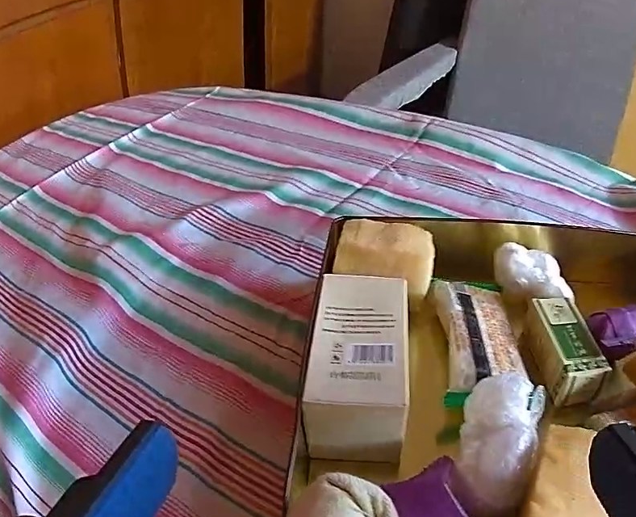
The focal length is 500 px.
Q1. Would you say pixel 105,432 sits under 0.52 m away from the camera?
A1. Yep

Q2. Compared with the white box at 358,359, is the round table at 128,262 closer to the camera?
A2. Nope

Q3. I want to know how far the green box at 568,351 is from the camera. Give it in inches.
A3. 10.6

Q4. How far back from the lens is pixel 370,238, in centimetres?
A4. 32.5

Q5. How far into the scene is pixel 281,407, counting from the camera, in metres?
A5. 0.286

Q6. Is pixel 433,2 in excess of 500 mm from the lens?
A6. Yep

